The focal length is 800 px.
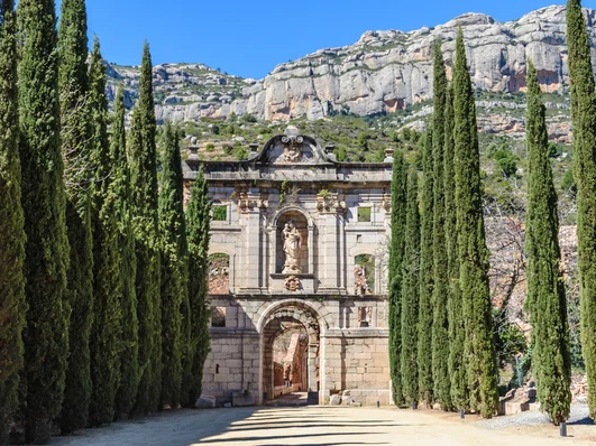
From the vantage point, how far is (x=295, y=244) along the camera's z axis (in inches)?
1305

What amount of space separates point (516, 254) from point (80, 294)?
13987 millimetres

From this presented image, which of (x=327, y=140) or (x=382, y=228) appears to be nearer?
(x=382, y=228)

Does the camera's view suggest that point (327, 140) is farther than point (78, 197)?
Yes

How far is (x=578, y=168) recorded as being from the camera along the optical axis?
557 inches

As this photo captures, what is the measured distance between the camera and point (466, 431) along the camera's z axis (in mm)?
14888

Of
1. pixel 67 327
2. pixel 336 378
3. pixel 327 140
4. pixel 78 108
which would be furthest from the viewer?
pixel 327 140

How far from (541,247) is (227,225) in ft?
61.8

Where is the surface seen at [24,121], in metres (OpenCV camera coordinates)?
(-4.51, -1.67, 13.12)

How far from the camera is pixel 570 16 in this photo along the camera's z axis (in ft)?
49.2

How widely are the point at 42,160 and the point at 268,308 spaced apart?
1982cm

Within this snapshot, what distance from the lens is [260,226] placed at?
33.1 m

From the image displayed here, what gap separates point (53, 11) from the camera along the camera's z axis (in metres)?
13.9

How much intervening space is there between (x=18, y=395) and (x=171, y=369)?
1204cm

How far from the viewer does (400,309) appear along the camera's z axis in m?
29.5

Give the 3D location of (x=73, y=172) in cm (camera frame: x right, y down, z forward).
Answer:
(-458, -104, 1627)

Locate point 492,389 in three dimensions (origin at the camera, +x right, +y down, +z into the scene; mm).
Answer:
(4407, 3784, 18245)

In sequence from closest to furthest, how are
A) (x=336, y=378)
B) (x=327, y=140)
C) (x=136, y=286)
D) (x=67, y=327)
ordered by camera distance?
(x=67, y=327) → (x=136, y=286) → (x=336, y=378) → (x=327, y=140)

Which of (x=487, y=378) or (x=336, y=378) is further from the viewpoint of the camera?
(x=336, y=378)

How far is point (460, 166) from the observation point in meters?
18.9

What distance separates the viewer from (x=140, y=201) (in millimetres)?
20967

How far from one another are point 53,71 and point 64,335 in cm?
449

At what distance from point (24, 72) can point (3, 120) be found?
2017 mm
